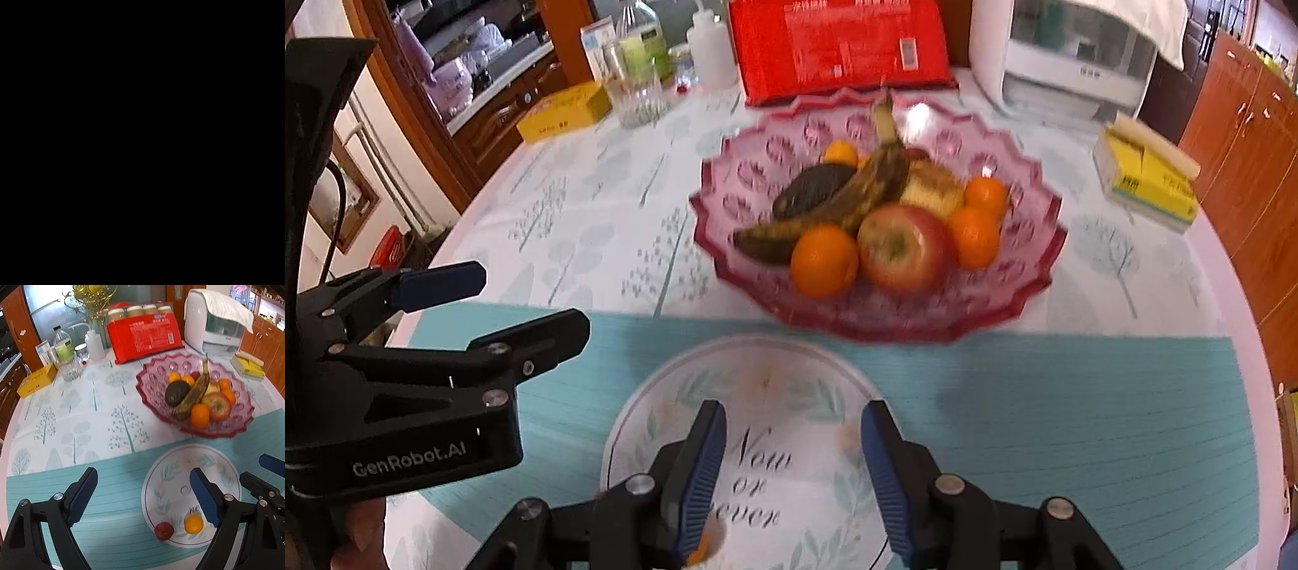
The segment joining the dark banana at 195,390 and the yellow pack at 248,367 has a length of 34.8 cm.
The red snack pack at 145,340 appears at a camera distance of 39.4 cm.
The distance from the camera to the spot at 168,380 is 32.6 cm.
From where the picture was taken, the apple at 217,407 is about 23.3 cm away.
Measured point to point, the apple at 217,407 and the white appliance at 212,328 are 37.8 cm apart.
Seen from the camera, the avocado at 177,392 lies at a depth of 27.1 cm.
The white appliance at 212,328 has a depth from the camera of 35.7 cm.
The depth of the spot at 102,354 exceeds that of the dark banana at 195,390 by 20.9 cm.
